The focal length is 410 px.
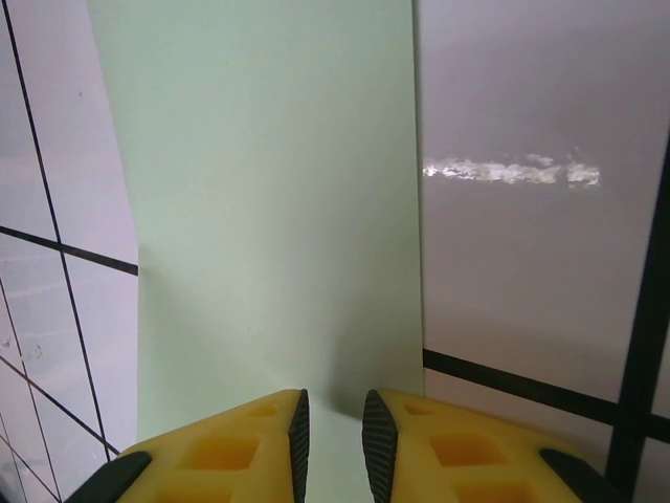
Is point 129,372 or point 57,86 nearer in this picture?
point 57,86

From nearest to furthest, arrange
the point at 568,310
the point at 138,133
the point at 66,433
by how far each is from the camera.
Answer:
the point at 568,310, the point at 138,133, the point at 66,433

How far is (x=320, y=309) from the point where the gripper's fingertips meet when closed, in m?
0.023

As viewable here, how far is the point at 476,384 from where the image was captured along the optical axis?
0.075m

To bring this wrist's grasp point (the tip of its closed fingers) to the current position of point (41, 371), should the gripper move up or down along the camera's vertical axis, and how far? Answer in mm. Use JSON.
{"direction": "down", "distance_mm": 33}

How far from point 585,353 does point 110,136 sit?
138mm

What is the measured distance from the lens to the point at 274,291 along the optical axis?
0.332 ft

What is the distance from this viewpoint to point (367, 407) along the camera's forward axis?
9.0 cm

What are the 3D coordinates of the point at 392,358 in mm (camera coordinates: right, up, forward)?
(12, -21, 85)

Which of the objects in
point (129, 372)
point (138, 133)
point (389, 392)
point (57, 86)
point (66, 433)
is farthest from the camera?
point (66, 433)

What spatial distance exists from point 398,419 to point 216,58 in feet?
0.280

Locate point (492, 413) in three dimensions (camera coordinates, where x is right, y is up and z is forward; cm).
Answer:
(2.9, -2.9, 7.5)

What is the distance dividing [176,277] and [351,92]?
0.265ft

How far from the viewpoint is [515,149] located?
62 mm

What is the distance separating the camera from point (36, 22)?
138mm

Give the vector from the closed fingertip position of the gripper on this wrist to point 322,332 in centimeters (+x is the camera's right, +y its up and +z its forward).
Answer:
(-0.5, 1.7, 0.2)

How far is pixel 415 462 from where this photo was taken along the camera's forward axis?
0.061 m

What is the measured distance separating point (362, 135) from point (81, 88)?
0.108m

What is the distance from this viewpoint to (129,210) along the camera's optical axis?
0.435 feet

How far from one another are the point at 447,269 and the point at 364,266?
17 millimetres

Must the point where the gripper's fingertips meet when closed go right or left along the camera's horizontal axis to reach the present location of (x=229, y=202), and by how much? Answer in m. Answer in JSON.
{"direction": "left", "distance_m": 0.028}

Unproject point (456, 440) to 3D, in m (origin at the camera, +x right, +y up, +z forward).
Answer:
(0.021, -0.031, 0.070)

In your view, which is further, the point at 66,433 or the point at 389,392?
the point at 66,433

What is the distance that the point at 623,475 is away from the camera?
0.210 feet

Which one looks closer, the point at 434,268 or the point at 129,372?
the point at 434,268

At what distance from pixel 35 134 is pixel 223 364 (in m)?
0.123

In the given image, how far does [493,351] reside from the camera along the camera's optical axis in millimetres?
72
